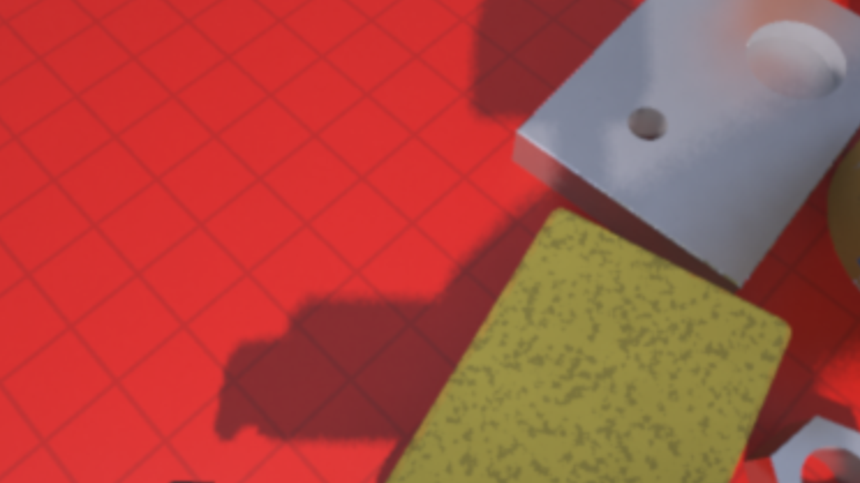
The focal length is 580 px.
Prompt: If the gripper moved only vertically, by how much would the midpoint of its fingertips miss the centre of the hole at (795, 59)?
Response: approximately 19.1 cm

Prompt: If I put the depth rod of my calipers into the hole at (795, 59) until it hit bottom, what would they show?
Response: approximately 0.8 cm

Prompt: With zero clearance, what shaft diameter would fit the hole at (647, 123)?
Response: approximately 1.4 cm

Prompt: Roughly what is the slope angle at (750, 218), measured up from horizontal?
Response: approximately 0 deg

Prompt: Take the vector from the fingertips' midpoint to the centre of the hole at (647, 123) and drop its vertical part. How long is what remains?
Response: approximately 13.8 cm

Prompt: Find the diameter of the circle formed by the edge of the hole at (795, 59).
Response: approximately 3.5 cm

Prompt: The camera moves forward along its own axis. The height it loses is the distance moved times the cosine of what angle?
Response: approximately 26 deg

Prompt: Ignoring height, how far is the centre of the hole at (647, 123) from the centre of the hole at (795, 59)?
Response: approximately 6.2 cm

